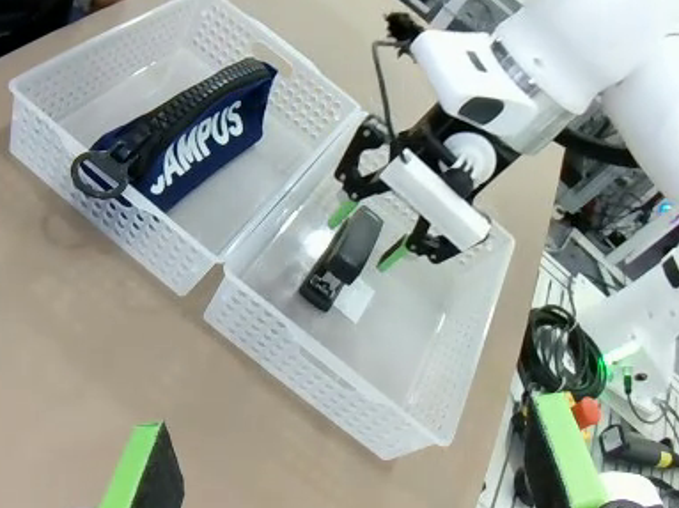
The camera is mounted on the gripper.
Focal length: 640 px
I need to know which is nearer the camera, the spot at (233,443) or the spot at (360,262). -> spot at (233,443)
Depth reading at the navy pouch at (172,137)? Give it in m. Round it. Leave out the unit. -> 0.48
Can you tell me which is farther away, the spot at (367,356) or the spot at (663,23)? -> spot at (367,356)
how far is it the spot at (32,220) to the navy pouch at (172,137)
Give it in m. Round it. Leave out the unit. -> 0.13
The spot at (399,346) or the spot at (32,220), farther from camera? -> spot at (399,346)
